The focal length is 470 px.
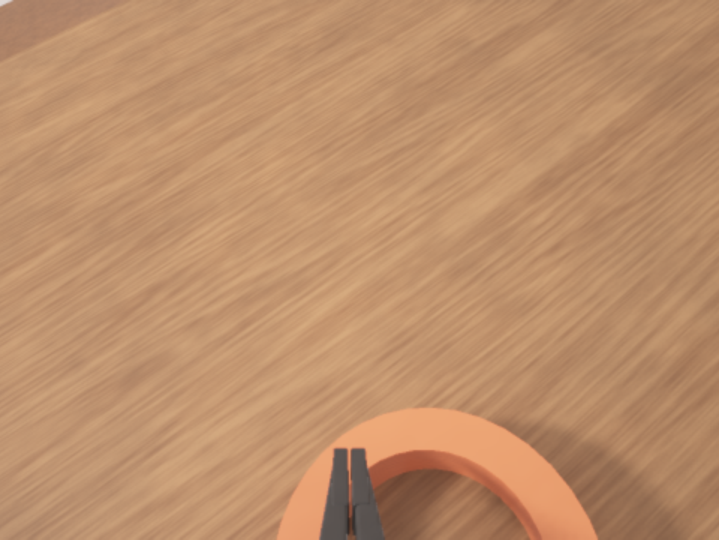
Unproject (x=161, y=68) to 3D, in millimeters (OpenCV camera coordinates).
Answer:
(-213, -216, 501)

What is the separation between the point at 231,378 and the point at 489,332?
0.132 m

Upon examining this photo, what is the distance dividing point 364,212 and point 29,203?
295 mm

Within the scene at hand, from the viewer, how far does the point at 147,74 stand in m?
0.499

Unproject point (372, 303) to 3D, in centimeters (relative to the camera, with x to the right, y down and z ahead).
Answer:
(0.7, 1.8, 25.4)

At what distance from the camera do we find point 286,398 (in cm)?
22.9

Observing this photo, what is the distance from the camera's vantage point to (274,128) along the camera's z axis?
381mm

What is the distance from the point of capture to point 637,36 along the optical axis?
35.5cm

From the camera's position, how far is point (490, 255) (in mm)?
258

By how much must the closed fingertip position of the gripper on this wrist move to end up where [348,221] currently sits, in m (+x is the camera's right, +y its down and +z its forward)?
(-0.004, -0.098, 0.130)

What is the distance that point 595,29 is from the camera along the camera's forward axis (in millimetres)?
373

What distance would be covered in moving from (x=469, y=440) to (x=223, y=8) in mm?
587

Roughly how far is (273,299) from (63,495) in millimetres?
138

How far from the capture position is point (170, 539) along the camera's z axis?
0.199 meters

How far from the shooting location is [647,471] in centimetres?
18.0

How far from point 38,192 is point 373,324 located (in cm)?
33.3

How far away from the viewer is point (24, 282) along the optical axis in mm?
325

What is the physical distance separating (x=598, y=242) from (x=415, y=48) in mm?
253

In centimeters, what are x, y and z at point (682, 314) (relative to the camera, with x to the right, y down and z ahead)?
(14.5, 2.0, 21.6)
